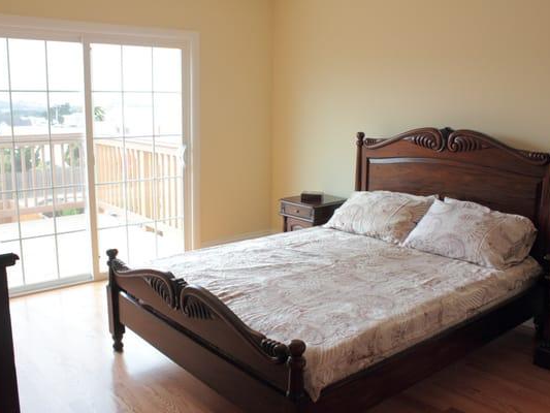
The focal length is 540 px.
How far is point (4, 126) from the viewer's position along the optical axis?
12.7ft

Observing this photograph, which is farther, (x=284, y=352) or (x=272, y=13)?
(x=272, y=13)

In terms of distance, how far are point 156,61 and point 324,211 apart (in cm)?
190

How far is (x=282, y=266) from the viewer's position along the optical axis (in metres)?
3.12

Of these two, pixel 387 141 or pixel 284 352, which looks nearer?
pixel 284 352

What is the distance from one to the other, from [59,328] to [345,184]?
8.50 ft

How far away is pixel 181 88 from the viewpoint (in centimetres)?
472

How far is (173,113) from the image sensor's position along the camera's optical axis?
4743mm

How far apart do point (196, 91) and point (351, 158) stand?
4.90ft

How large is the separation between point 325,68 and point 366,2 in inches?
26.4

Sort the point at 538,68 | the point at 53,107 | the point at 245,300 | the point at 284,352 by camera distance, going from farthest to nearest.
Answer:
the point at 53,107 > the point at 538,68 > the point at 245,300 > the point at 284,352

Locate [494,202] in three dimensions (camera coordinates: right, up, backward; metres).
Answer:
(1.45, 0.02, -3.59)

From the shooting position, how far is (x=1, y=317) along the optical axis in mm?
1810

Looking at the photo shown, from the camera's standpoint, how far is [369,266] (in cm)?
316

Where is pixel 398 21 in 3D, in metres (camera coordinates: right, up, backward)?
(0.95, 1.42, -4.14)

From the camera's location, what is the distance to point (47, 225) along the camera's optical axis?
422cm

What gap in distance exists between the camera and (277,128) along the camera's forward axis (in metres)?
5.38

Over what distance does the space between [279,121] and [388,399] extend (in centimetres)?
335

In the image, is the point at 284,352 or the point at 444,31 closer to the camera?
the point at 284,352

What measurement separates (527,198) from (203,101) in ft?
9.21

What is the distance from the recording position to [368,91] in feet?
14.6

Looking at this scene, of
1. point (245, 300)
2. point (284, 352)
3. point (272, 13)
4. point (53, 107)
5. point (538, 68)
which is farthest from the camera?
point (272, 13)

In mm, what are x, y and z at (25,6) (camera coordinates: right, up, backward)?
(-1766, 1412, -3766)
